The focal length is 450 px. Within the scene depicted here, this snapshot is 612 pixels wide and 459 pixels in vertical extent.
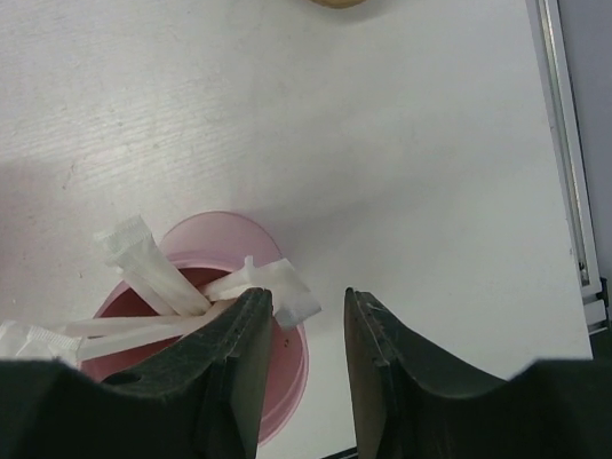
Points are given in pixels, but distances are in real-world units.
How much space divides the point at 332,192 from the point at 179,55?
6.15 inches

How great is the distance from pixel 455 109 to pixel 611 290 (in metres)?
0.255

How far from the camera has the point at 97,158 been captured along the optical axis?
0.336 meters

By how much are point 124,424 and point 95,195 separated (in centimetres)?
33.5

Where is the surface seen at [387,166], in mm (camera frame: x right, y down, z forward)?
(66, -51, 366)

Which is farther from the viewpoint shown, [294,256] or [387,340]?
[294,256]

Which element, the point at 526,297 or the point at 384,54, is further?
the point at 526,297

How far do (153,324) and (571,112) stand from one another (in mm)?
394

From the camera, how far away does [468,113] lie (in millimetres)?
366

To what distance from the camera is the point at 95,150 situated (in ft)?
1.099

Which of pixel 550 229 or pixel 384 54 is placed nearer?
pixel 384 54

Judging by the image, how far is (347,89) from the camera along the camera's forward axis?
0.350 meters

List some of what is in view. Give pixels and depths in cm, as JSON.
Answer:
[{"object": "pink cup", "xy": [288, 368], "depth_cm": 24.6}]

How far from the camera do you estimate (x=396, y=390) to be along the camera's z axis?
6.9cm

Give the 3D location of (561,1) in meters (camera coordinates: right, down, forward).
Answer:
(0.219, -0.195, 0.375)

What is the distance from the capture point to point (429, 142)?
0.367 m

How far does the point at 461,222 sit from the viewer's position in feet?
1.258

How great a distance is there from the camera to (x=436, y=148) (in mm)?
368
